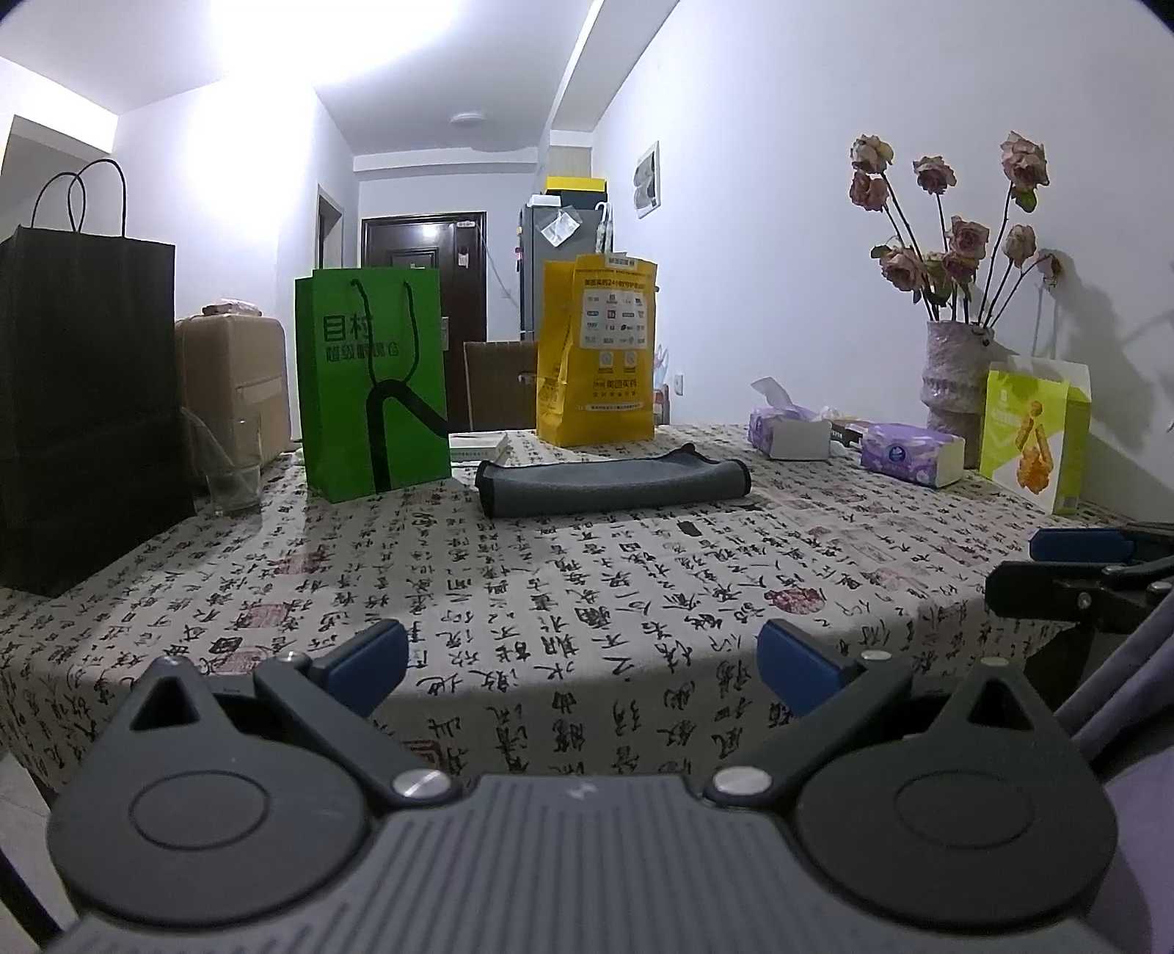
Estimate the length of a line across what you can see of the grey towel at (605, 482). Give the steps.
True size ≈ 29.5 cm
Opposite edges: (478, 494), (747, 469)
Apparent size = √((747 − 478)² + (494 − 469)²) = 270 px
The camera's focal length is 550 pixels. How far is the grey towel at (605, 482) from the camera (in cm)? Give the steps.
Distance from the camera = focal length × true size / apparent size = 550 × 29.5 / 270 = 60.1 cm
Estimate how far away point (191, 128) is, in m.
2.12
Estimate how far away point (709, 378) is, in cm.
203.9
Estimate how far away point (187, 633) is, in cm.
29.5
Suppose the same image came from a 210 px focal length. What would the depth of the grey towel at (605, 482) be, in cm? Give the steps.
Distance from the camera = focal length × true size / apparent size = 210 × 29.5 / 270 = 22.9 cm
